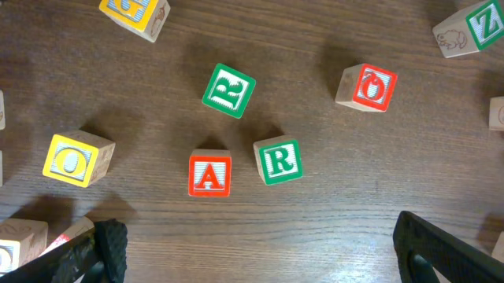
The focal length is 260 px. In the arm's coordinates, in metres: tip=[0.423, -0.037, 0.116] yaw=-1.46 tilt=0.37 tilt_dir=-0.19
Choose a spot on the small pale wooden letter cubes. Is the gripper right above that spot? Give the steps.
Small pale wooden letter cubes: pixel (277, 160)
Going straight down, the gripper lands at: (234, 166)
Error right in the picture ≈ 0.030 m
Error up in the picture ≈ 0.010 m
Picture right, in the arm's axes = (cos(yaw), sin(yaw)) = (cos(-1.46), sin(-1.46)) = (0.111, -0.994)
Picture up, in the arm's axes = (-sin(yaw), cos(yaw)) = (0.994, 0.111)
Move = error right * picture right + error up * picture up = 0.030 * (0.111, -0.994) + 0.010 * (0.994, 0.111) = (0.013, -0.029) m
Goal = tip + move = (0.423, -0.037) + (0.013, -0.029) = (0.436, -0.066) m
Distance to move = sqrt(0.013^2 + (-0.029)^2) = 0.032 m
Lined up (within 0.02 m)? 0.032 >= 0.02, so no
